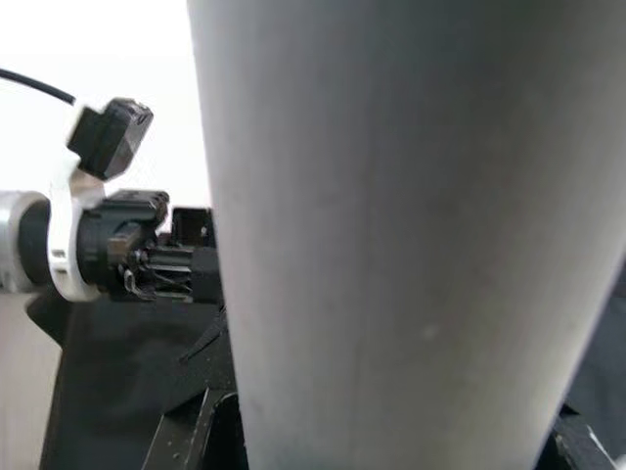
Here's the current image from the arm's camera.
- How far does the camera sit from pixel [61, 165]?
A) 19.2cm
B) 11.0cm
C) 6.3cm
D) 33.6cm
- A
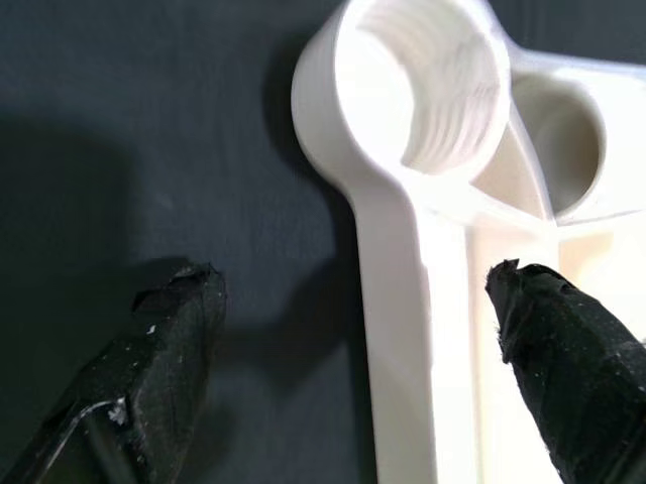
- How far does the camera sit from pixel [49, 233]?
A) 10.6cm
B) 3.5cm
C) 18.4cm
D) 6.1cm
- A
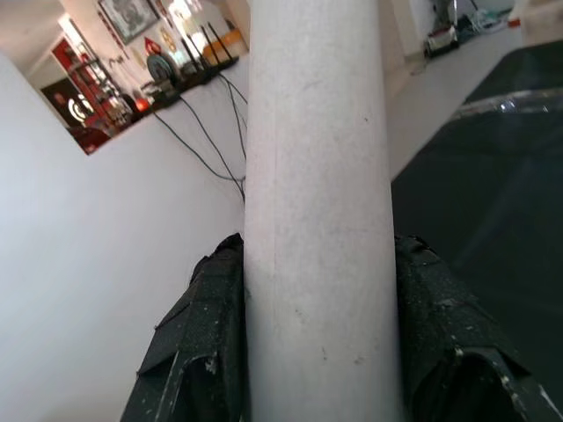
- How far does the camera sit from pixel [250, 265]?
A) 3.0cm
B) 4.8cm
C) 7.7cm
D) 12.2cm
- C
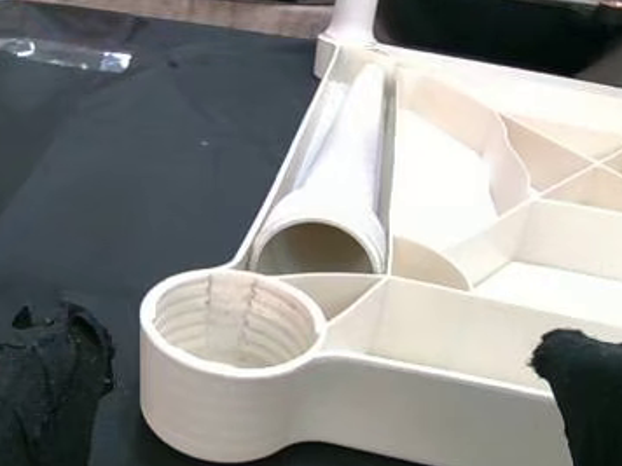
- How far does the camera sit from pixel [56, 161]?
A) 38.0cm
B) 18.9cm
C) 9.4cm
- A
